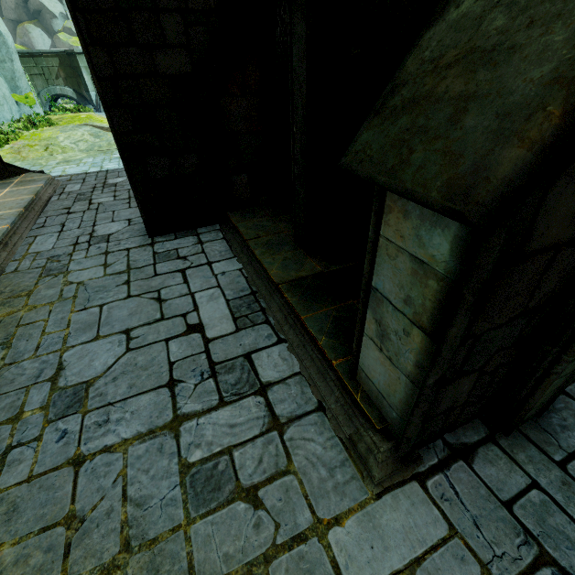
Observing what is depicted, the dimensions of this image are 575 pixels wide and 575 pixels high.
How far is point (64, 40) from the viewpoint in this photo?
4402 cm

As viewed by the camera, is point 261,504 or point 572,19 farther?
point 261,504

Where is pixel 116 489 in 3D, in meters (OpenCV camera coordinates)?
(-1.49, 1.77, 2.58)

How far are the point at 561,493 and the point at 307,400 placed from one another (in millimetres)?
2234

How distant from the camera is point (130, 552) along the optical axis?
224cm

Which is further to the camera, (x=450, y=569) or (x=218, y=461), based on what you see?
(x=218, y=461)

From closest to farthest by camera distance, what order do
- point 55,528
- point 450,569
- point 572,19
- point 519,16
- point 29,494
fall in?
1. point 572,19
2. point 519,16
3. point 450,569
4. point 55,528
5. point 29,494

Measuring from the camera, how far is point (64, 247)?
20.7ft

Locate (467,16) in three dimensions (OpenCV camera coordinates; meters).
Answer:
(0.83, -1.25, 1.34)

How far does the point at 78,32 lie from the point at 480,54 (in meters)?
5.86

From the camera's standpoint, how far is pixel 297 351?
12.1 ft

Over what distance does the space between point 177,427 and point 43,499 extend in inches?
45.3

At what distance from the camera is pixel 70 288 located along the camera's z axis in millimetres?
5042

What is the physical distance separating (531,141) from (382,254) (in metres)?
1.15

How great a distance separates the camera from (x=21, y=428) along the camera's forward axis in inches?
120

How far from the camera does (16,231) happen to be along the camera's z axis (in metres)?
6.74

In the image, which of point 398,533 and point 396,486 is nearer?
point 398,533

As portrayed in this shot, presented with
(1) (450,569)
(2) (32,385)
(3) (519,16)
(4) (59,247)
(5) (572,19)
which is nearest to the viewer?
(5) (572,19)

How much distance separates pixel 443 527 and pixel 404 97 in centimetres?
301

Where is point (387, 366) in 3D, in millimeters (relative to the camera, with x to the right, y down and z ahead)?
(836, 658, 2443)

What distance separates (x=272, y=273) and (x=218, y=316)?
41.5 inches

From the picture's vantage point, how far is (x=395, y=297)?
82.9 inches

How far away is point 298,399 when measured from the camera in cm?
320
